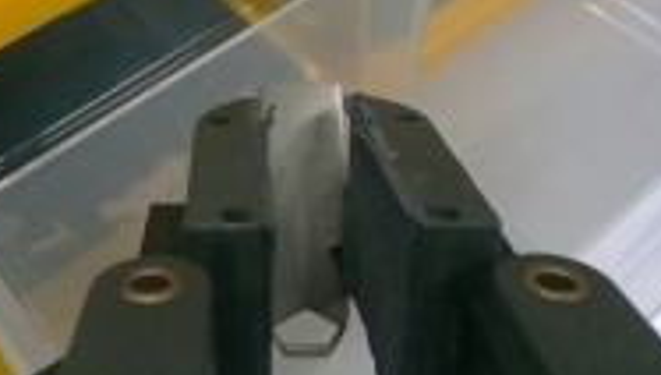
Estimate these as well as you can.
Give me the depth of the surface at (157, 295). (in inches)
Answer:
2.8in
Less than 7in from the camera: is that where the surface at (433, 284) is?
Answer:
yes
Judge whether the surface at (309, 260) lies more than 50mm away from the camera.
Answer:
yes
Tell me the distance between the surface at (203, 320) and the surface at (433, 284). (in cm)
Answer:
2.4cm
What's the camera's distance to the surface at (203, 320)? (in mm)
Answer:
68mm
